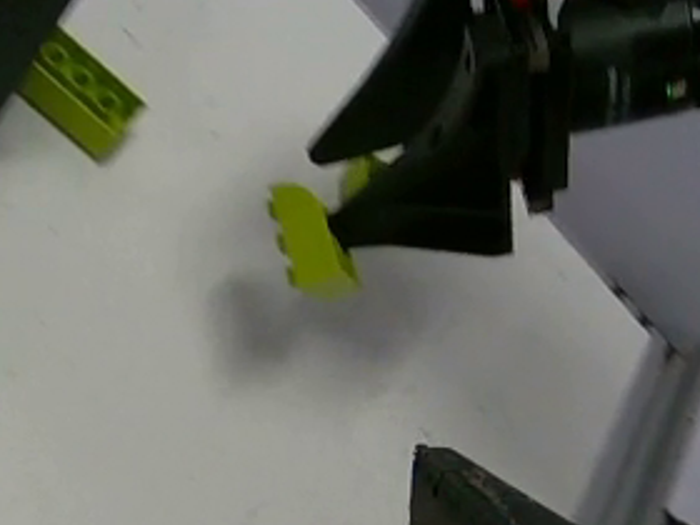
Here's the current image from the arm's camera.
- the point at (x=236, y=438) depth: 45.4 centimeters
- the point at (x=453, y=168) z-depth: 39.9 centimeters
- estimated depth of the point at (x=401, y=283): 58.0 centimeters
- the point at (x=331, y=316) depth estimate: 53.1 centimeters
